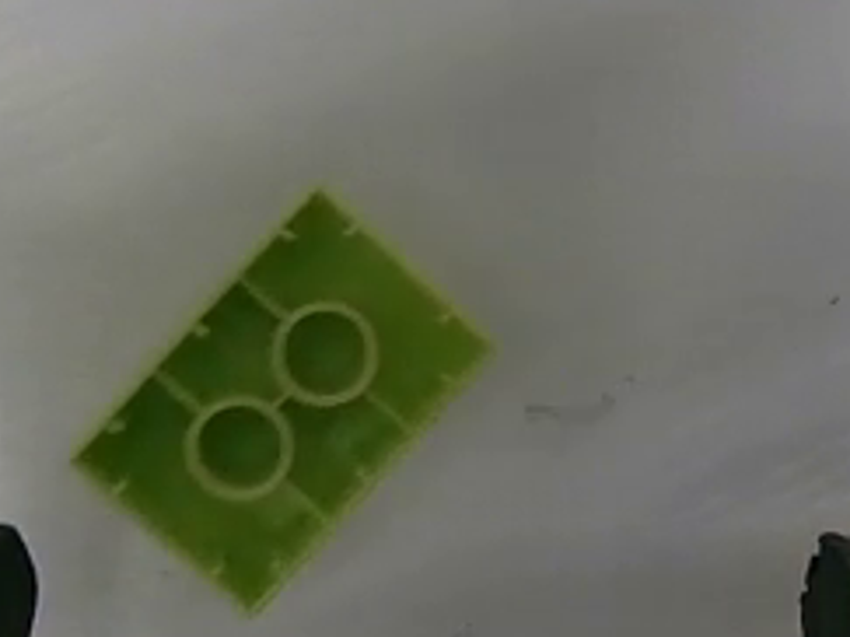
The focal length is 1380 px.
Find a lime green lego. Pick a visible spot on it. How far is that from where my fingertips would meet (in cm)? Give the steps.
Where the fingertips would meet: pixel (391, 569), depth ≈ 14.9 cm
Lime green lego: pixel (327, 351), depth ≈ 17.4 cm
Forward = object depth − fingertip depth = 17.4 − 14.9 = 2.5 cm
Right of the fingertips ≈ -0.9 cm
Down from the fingertips ≈ -2.5 cm
Straight-line distance = √(forward² + right² + down²) = √(2.5² + (-0.9)² + (-2.5)²) = 3.6 cm
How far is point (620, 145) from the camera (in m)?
0.20
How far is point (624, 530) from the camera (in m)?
0.20
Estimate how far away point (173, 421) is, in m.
0.17
